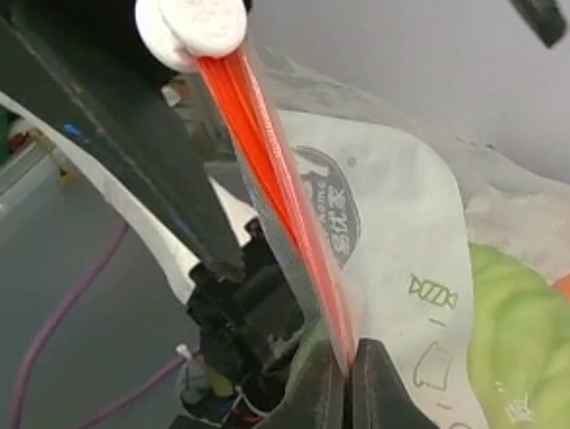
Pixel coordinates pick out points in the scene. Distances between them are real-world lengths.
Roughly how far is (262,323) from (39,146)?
2.015 feet

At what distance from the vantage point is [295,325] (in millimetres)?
473

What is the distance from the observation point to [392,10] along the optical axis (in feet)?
2.228

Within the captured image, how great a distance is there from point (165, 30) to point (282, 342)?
0.350 meters

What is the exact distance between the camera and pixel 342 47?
737 millimetres

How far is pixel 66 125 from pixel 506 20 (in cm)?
51.4

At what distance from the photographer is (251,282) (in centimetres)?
46.9

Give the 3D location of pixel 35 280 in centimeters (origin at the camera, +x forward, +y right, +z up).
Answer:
(77.7, -24.4, -6.6)

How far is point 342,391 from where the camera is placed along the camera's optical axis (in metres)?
0.111

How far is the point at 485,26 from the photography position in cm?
63.7

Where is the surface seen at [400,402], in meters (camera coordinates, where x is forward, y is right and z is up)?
(0.104, 0.016, -0.026)

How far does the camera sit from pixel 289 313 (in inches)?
18.58

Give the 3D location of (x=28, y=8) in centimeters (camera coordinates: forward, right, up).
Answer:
(19.2, -6.1, 4.9)

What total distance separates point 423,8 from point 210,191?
506mm

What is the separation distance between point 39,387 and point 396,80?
1.381 ft

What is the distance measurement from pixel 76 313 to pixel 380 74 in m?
0.361

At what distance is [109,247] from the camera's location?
0.781 meters

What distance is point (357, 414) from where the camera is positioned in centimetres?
10.0
